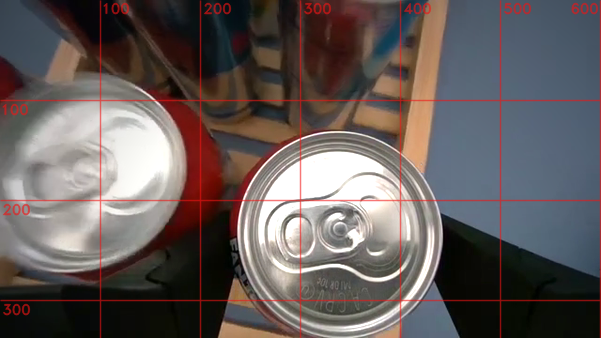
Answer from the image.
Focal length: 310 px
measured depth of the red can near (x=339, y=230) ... 8.3 cm
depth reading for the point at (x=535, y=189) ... 21.0 cm
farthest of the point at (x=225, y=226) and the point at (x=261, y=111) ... The point at (x=261, y=111)
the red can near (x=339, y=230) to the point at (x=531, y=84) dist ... 23.0 cm
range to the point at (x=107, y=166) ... 7.7 cm
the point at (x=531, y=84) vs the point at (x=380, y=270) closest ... The point at (x=380, y=270)
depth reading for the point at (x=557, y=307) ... 5.5 cm
